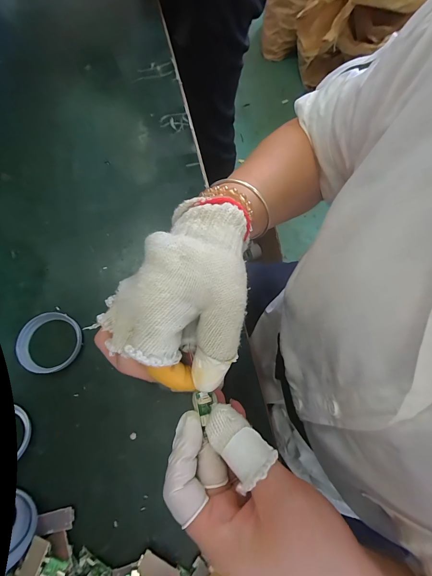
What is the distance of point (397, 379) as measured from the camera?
158 mm

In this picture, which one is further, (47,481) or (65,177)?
(65,177)

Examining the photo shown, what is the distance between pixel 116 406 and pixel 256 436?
149 mm

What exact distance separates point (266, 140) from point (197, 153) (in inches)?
4.58

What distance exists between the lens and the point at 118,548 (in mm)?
229

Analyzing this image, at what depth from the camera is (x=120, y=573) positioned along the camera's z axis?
0.722 ft

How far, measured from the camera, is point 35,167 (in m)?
0.370

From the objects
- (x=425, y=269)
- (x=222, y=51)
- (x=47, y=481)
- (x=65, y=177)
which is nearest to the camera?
(x=425, y=269)

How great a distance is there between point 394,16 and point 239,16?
2.887 ft

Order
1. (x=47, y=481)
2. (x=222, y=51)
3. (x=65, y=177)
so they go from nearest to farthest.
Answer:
(x=47, y=481), (x=65, y=177), (x=222, y=51)

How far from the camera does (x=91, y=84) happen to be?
43.1 cm

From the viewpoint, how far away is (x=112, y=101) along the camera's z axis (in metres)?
0.415

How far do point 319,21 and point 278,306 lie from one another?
1.323 m

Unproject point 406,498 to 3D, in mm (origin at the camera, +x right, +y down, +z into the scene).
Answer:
(104, 115, 156)

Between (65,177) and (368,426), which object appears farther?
(65,177)

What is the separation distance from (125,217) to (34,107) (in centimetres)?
25.5

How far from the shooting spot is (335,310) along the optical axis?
191 mm

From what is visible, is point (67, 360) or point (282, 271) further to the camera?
point (282, 271)

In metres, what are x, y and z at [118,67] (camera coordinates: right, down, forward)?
(-0.151, -0.340, 0.439)

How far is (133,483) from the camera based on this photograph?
24.6 centimetres

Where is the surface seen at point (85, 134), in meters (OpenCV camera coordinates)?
(-0.180, -0.212, 0.392)

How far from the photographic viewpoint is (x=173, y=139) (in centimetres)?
38.4

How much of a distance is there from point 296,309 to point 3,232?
0.344m
